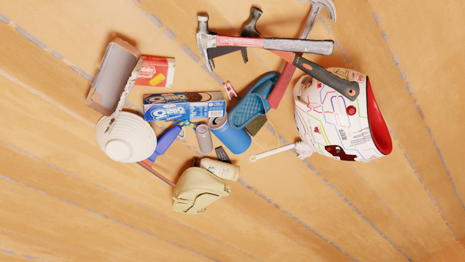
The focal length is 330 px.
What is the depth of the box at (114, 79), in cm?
80.2
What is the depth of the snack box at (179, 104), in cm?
93.2
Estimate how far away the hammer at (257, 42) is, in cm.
80.6
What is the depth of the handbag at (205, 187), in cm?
114.2
